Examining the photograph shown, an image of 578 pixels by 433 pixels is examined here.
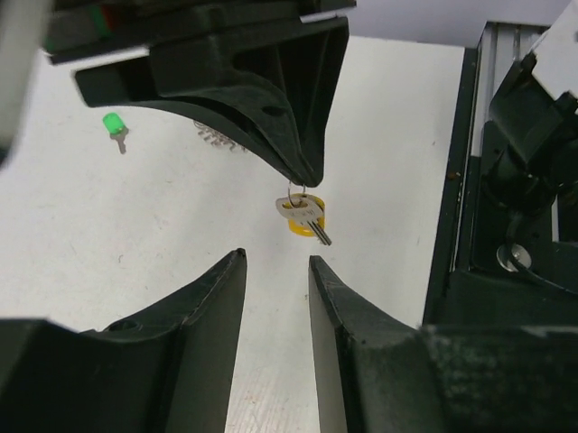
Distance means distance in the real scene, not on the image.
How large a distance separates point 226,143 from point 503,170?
31.3 centimetres

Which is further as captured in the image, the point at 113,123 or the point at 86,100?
the point at 113,123

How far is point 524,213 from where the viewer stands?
0.351m

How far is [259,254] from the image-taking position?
371mm

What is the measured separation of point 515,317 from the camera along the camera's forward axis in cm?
31.3

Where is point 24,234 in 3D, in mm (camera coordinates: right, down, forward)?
(-312, 16, 417)

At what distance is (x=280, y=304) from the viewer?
342mm

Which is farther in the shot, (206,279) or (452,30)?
(452,30)

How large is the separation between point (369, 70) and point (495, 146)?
0.659 ft

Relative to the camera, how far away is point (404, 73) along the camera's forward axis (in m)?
0.489

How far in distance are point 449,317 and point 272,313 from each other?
163 mm

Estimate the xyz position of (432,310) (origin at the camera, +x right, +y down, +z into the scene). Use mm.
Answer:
(134, 83, 327)

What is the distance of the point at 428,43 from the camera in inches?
22.35

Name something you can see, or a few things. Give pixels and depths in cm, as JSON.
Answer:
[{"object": "black base rail", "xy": [470, 180], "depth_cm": 38.7}, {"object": "green-headed key", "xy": [114, 125], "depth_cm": 49.2}]

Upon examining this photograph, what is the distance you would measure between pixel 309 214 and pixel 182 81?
12.0cm

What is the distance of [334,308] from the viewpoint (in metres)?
0.087

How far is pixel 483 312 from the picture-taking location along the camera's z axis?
31.8 centimetres

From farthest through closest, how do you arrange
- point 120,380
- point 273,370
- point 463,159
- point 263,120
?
1. point 463,159
2. point 273,370
3. point 263,120
4. point 120,380
